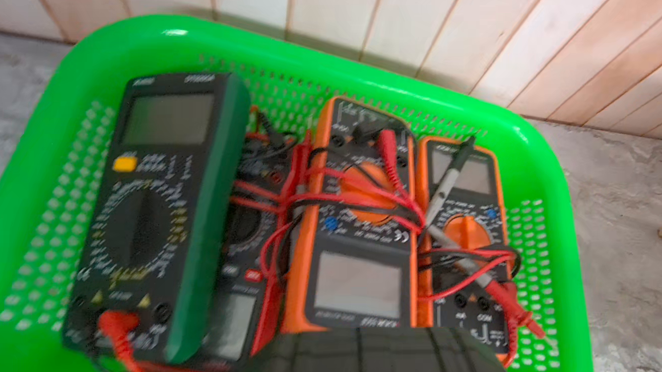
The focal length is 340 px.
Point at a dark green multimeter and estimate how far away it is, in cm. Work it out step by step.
Position in the image: (152, 245)
Edge pixels: (132, 339), (186, 73)
Size in the image = √((186 − 132)² + (339 − 73)²) = 271 px
Physical size ≈ 15.1 cm
Distance = focal length × physical size ÷ size in the image = 340 × 15.1 ÷ 271 = 18.9 cm
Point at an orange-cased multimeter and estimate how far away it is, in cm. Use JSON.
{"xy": [350, 287], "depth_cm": 20.6}
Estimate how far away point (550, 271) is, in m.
0.272
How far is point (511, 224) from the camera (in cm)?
31.7
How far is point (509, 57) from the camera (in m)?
0.369
